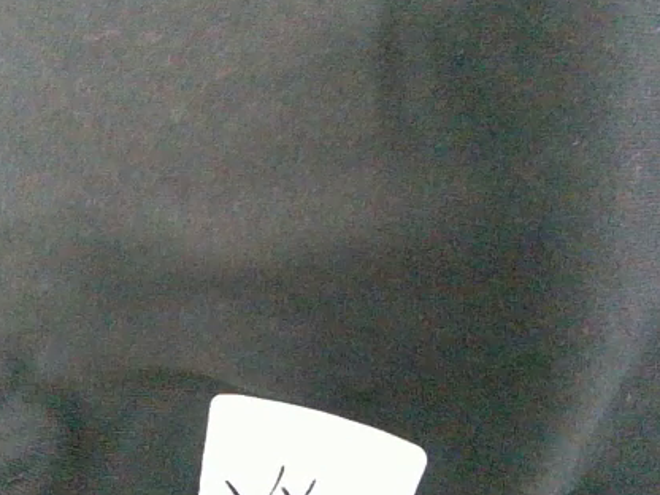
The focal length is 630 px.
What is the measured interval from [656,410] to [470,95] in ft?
0.26

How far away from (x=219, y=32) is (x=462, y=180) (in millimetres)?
58

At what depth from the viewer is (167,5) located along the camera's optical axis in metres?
0.12

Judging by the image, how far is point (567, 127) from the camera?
12.8cm

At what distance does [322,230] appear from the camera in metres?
0.13

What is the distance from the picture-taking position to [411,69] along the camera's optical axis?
125 millimetres

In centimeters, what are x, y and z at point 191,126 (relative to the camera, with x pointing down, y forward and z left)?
(-2.5, 12.6, 2.9)

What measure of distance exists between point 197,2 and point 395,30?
0.04 m

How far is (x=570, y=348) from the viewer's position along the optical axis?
0.444 ft

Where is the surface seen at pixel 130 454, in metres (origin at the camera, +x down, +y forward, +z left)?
(0.045, 0.133, 0.043)

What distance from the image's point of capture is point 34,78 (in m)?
0.12

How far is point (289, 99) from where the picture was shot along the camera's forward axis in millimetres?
125

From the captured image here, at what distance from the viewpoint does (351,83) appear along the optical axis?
0.409 feet

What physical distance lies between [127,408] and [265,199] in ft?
0.18

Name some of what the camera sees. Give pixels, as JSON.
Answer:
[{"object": "white neck label", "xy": [278, 484]}]
